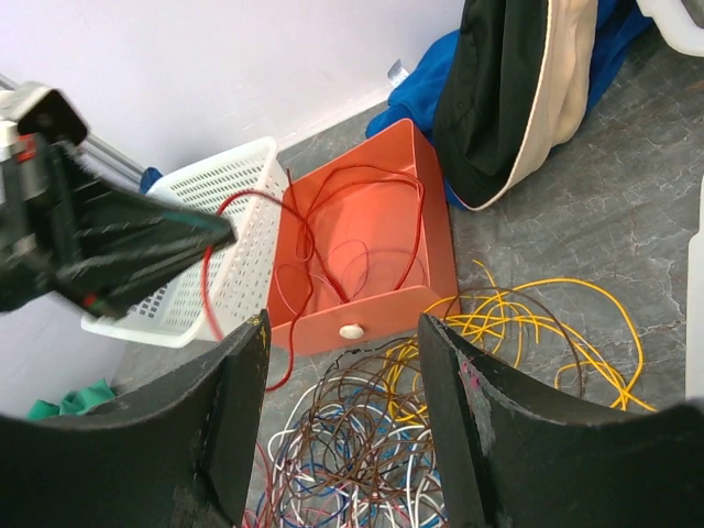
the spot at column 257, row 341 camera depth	13 centimeters
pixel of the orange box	column 435, row 220
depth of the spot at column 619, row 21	37 centimeters
